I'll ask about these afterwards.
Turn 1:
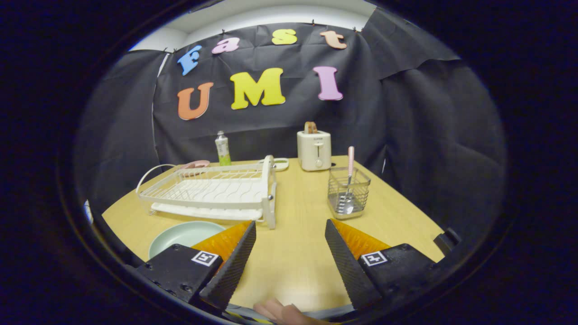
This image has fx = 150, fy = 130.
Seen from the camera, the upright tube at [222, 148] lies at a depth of 633 mm.
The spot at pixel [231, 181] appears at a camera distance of 508 mm.
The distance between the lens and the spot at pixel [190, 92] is 731 mm.
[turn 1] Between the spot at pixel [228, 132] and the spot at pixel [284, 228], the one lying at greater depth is the spot at pixel [228, 132].
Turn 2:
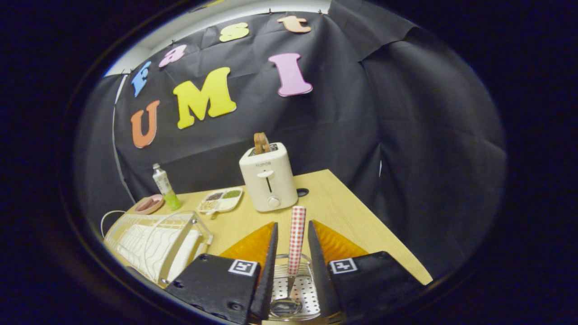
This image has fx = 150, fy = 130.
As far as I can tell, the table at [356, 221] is 267 mm from the camera.
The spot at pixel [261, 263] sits 72 mm from the camera.
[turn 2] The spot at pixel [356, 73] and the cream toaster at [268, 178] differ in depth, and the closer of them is the cream toaster at [268, 178].
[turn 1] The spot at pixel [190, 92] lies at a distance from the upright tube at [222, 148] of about 684 mm.
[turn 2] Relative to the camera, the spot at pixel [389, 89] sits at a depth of 455 mm.
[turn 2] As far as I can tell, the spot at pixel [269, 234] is 118 mm from the camera.
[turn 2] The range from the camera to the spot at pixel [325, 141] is 655 mm.
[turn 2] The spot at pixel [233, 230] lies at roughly 307 mm from the camera.
